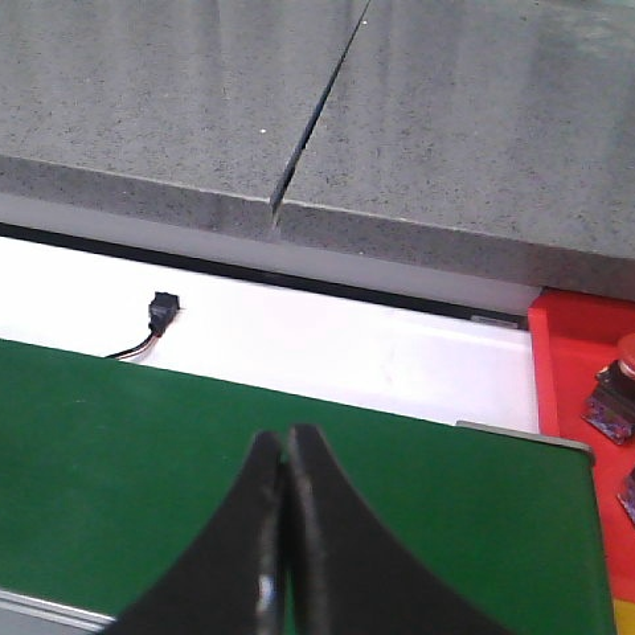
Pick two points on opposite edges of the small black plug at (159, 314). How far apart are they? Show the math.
Actual span ≈ 3.5 cm
Edge pixels: (151, 330), (171, 294)
Apparent span = √((171 − 151)² + (330 − 294)²) = 41 px
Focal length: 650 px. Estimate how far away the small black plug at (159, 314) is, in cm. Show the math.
Distance from the camera = focal length × actual span ÷ apparent span = 650 × 3.5 ÷ 41 = 55.5 cm
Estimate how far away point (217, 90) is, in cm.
64.7
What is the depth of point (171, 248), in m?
0.585
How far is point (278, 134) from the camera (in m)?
0.588
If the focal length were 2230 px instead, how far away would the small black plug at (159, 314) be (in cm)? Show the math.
Distance from the camera = focal length × actual span ÷ apparent span = 2230 × 3.5 ÷ 41 = 190.4 cm
